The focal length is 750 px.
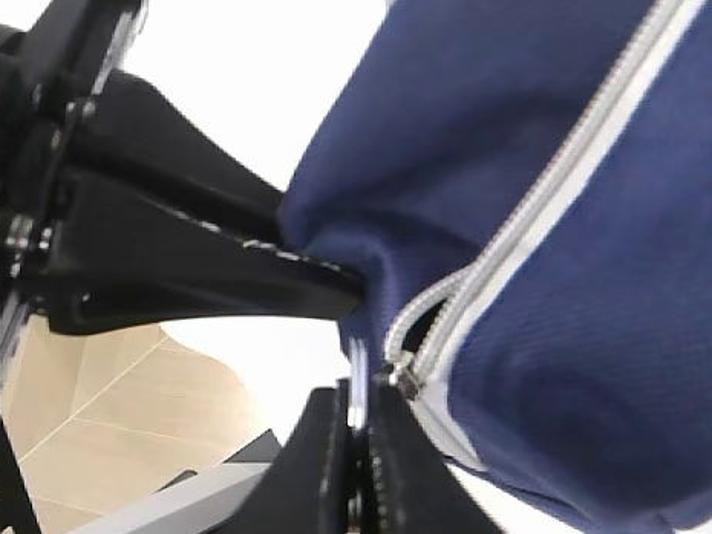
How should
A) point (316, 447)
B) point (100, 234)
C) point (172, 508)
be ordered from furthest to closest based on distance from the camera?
point (172, 508), point (100, 234), point (316, 447)

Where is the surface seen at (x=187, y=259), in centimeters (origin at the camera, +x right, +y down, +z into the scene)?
(-3.7, -0.2, 16.5)

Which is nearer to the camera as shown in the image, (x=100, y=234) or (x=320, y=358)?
(x=100, y=234)

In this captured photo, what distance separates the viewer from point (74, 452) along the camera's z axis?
1366 millimetres

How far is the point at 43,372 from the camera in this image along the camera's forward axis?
4.730ft

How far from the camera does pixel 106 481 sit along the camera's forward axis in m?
1.32

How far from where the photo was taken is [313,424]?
10.1 centimetres

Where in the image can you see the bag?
(604,244)

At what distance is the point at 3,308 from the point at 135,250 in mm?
32

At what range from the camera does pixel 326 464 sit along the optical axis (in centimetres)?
9.0

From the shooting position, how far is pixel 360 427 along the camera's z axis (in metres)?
0.10

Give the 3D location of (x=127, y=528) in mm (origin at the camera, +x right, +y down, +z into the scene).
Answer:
(-255, 293, 842)

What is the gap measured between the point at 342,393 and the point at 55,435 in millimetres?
1427

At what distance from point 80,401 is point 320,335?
1.13 m

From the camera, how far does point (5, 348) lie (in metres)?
0.17

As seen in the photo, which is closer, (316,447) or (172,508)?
(316,447)

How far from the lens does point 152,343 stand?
1350 mm

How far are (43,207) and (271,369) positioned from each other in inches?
9.48
